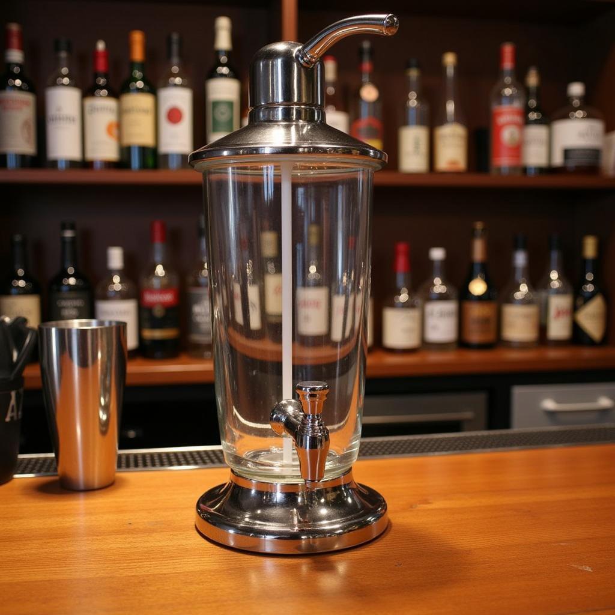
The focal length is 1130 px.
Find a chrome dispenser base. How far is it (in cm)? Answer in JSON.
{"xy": [291, 515], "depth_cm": 100.2}
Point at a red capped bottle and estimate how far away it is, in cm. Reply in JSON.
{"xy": [158, 301], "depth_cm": 240.8}
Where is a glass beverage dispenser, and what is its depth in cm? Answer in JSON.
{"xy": [289, 310], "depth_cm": 101.6}
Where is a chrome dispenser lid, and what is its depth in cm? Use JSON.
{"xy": [293, 103], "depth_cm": 101.6}
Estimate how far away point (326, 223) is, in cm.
102.6
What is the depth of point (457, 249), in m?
2.839
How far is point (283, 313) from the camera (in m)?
1.017
